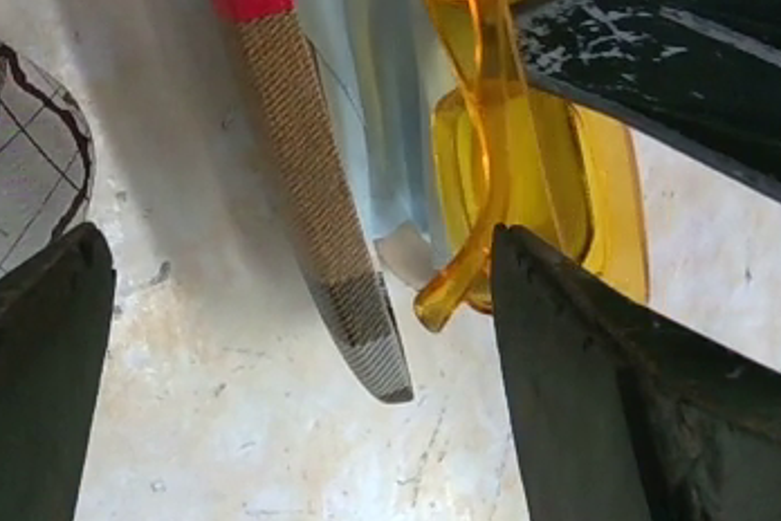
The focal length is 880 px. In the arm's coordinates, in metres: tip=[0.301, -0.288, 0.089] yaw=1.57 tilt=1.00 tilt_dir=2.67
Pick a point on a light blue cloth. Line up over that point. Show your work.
Light blue cloth: pixel (382, 61)
Where the gripper would land: (126, 209)
Offset right in the picture ≈ 0.061 m
Offset up in the picture ≈ 0.036 m
Picture right, in the arm's axes = (cos(yaw), sin(yaw)) = (cos(1.57), sin(1.57)) = (0.001, 1.000)
Picture up, in the arm's axes = (-sin(yaw), cos(yaw)) = (-1.000, 0.001)
Move = offset right · picture right + offset up · picture up = 0.061 · (0.001, 1.000) + 0.036 · (-1.000, 0.001) = (-0.036, 0.061) m
Goal = tip + move = (0.301, -0.288) + (-0.036, 0.061) = (0.265, -0.227) m
Length of the move = √((-0.036)² + 0.061²) = 0.071 m
Lined up before the move (within 0.02 m)? 0.071 ≥ 0.02, so no
